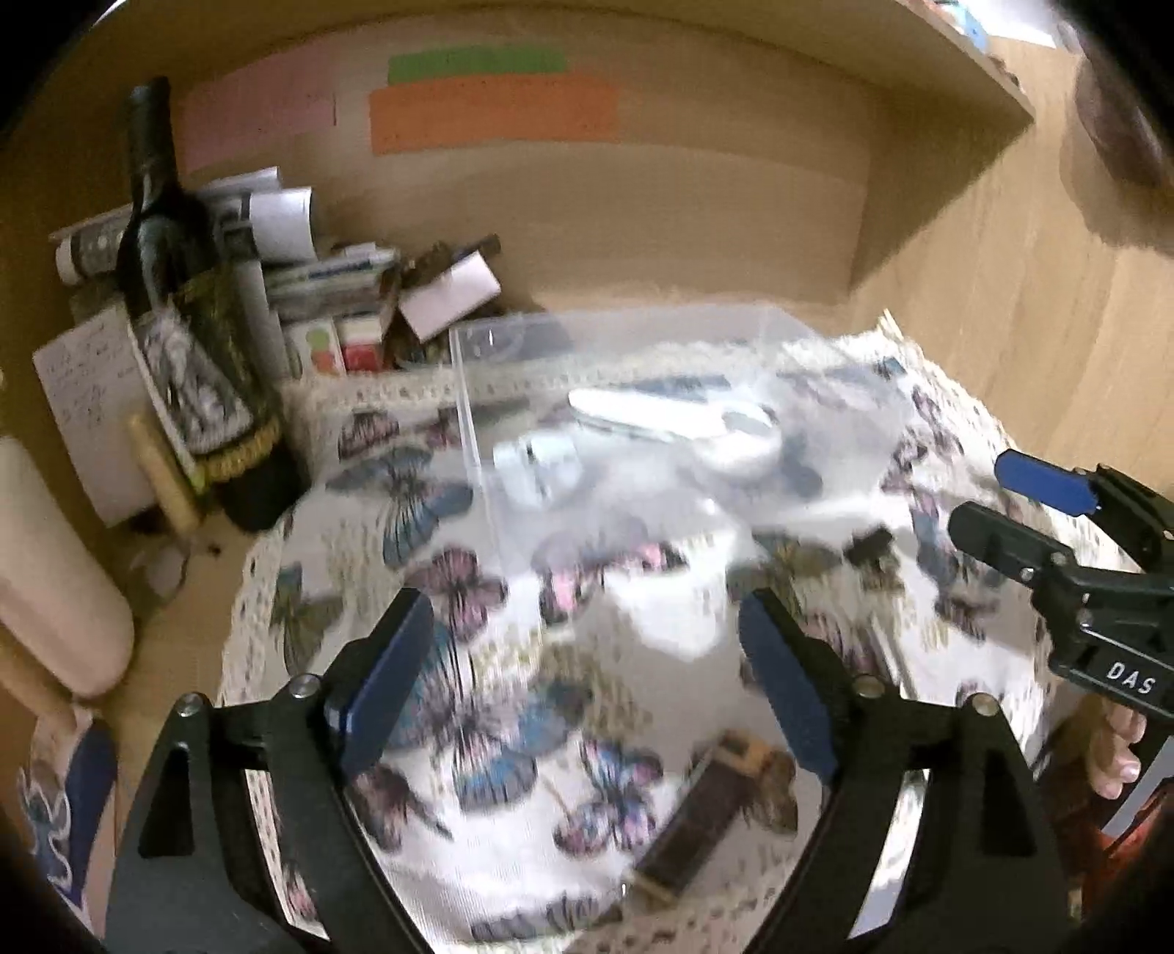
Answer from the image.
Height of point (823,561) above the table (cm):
0
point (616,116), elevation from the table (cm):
21
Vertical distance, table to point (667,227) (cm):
11
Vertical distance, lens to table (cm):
18
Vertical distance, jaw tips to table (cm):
7
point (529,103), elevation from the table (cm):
22
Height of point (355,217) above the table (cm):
14
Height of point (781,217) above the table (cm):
13
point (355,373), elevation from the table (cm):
4
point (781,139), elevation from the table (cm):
22
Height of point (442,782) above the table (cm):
0
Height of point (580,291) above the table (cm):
4
